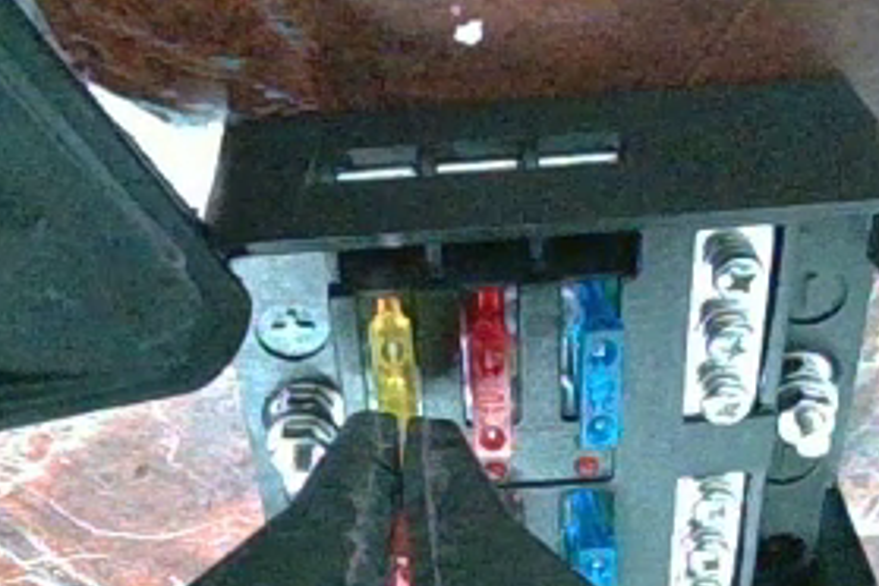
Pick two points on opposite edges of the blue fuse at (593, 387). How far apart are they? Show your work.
Physical span ≈ 2.1 cm
Opposite edges: (593, 281), (593, 448)
Span in pixels = 448 - 281 = 167 px
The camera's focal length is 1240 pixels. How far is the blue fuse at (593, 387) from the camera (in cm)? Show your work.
Distance = focal length × physical span / span in pixels = 1240 × 2.1 / 167 = 15.6 cm
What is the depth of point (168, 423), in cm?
19.4
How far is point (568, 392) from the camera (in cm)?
15.9
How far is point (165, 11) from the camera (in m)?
0.15
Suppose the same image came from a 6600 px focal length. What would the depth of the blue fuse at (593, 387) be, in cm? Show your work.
Distance = focal length × physical span / span in pixels = 6600 × 2.1 / 167 = 83.0 cm
